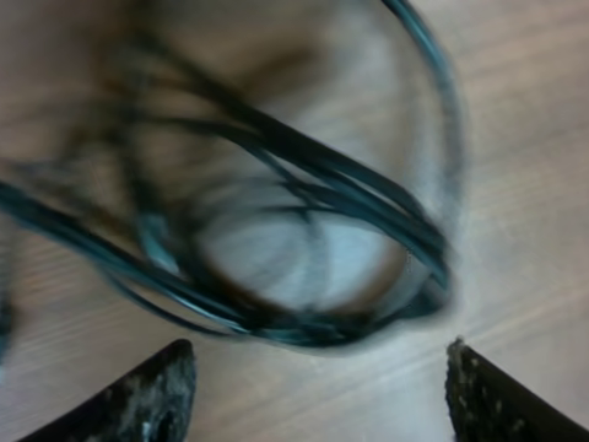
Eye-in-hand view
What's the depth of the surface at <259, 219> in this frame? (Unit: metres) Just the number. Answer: 0.154
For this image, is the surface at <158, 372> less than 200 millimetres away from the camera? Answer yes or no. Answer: Yes
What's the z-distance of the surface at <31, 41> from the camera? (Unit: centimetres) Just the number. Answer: 11.8
